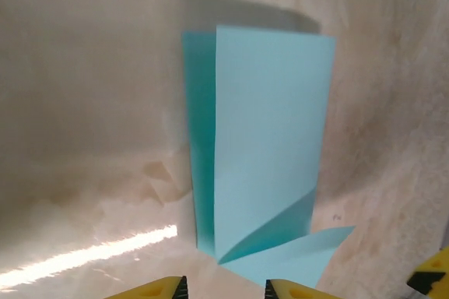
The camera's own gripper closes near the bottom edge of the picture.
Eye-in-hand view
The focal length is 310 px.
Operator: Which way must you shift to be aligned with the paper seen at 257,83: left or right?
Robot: Right
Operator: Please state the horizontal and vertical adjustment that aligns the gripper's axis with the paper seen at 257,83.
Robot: Right by 0.014 metres; up by 0.050 metres
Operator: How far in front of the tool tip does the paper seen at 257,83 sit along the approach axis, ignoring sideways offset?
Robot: Around 0.080 metres
